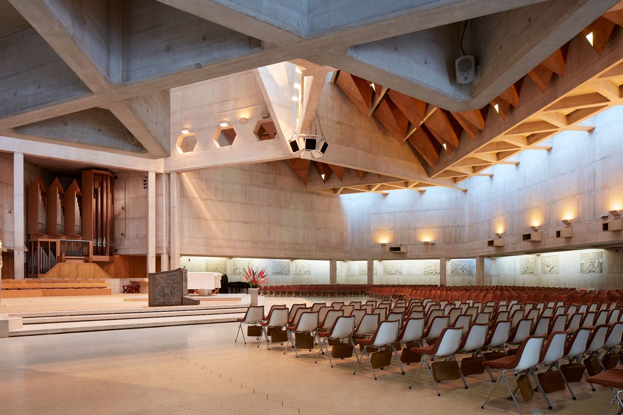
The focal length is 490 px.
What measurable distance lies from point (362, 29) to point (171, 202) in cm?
1911

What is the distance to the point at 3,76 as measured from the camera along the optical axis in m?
6.14

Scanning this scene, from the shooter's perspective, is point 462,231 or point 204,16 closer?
point 204,16

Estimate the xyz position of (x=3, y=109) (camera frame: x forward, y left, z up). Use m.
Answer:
(6.14, 3.87, 1.24)

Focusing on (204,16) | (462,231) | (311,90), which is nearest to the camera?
(204,16)

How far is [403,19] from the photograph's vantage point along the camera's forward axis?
445cm

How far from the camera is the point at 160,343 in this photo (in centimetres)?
860

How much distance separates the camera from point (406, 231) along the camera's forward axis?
90.2 ft

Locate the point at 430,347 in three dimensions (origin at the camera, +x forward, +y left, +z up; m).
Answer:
(5.49, -1.33, -1.57)

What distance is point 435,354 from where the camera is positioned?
5.29 m

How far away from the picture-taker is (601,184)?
15203 millimetres

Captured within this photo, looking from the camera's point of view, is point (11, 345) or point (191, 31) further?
point (11, 345)

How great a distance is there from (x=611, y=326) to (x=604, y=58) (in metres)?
6.79

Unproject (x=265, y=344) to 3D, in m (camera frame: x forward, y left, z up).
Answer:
(8.38, 0.78, -2.35)

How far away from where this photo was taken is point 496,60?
236 inches

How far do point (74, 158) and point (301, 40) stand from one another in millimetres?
17894

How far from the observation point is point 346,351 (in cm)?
677

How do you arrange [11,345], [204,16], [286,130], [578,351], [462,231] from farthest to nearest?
[462,231] > [286,130] > [11,345] > [578,351] > [204,16]

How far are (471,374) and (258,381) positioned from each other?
2460 mm

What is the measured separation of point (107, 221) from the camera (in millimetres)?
23719

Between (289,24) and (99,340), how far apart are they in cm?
723

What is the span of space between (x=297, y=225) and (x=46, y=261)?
1225 cm

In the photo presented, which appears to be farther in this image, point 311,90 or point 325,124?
point 325,124
